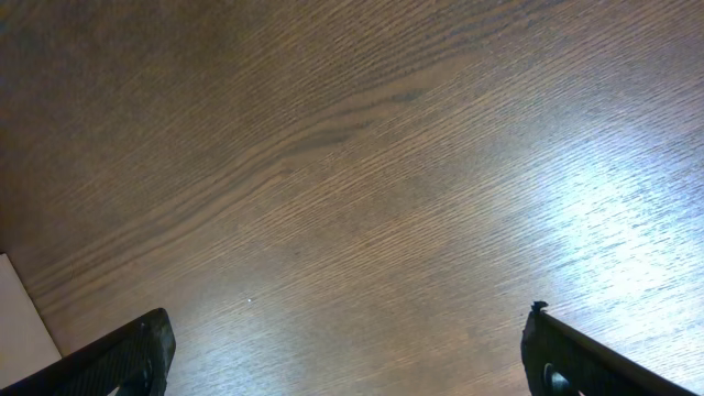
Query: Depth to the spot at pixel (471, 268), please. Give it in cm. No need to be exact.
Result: 25 cm
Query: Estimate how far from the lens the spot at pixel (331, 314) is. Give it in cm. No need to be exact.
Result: 28 cm
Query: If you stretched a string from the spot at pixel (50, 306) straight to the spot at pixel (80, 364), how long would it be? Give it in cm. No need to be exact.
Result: 33 cm
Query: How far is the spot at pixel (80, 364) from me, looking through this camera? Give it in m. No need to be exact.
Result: 0.07 m
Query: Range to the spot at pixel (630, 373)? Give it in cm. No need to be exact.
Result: 6 cm
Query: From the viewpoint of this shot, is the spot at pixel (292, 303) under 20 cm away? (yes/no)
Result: No
